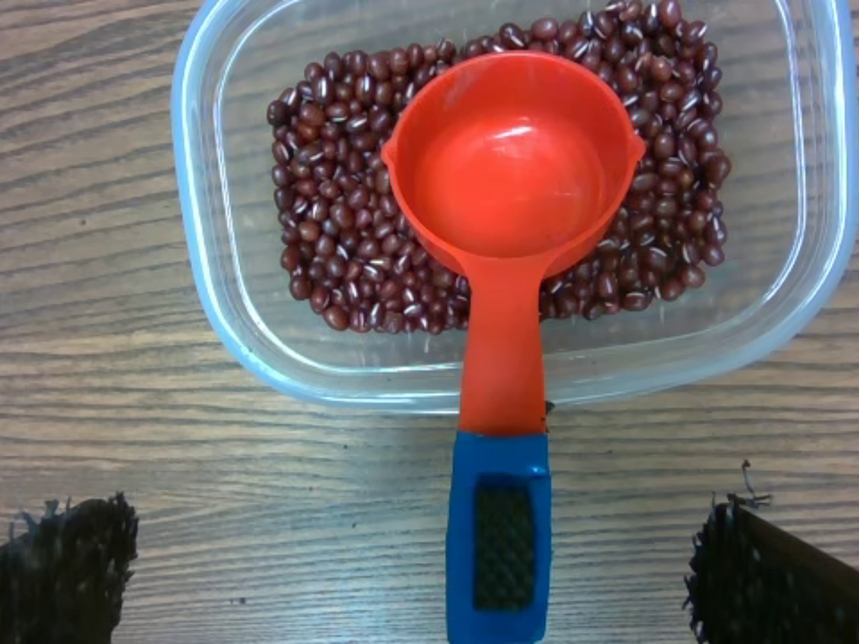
Prompt: From the camera's perspective on the wrist, up or down to point at the orange scoop? Return JSON.
Response: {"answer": "up"}

Prompt: For the next grasp on the orange scoop, shift left or shift right? Return JSON.
Response: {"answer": "right"}

Prompt: Which direction and how far sideways to align the fingertips with the bowl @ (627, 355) in centimeters? Return JSON. Use signs: + is right.
Response: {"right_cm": 5.1}

